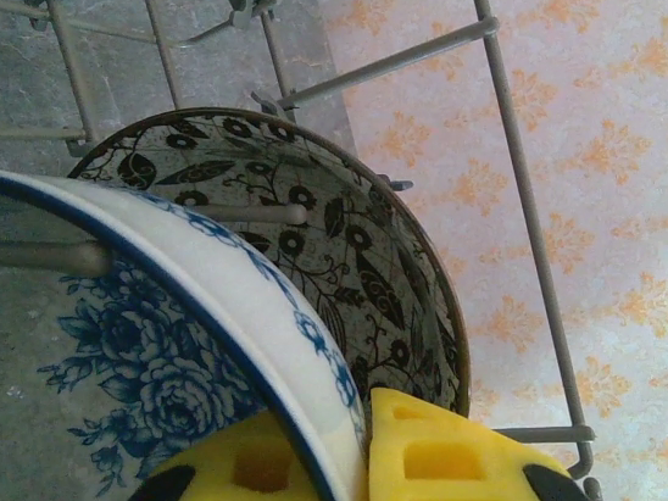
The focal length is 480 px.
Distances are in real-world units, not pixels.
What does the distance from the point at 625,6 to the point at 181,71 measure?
380mm

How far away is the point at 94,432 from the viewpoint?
0.124m

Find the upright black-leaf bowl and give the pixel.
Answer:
[328, 239]

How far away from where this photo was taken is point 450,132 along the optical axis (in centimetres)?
47.5

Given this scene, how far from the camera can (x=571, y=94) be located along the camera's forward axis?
0.422m

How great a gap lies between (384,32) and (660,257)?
0.344 meters

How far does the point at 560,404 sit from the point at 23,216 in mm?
498

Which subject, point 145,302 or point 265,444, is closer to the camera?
point 265,444

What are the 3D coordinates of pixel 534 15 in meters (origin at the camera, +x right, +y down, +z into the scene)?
(0.186, -0.219, 0.425)

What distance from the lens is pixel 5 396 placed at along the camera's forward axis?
11.6cm

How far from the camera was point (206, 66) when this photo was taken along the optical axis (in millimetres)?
280

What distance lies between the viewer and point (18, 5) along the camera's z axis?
17.9cm

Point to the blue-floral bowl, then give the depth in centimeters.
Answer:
(145, 349), 12.0 centimeters

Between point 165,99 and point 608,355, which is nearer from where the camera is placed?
point 165,99

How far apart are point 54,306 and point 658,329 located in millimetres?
477

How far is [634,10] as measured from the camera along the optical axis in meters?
0.390

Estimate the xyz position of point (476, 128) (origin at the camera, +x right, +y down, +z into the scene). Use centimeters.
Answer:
(14.1, -12.1, 46.4)

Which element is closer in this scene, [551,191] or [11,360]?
[11,360]

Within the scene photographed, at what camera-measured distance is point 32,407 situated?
0.120 m
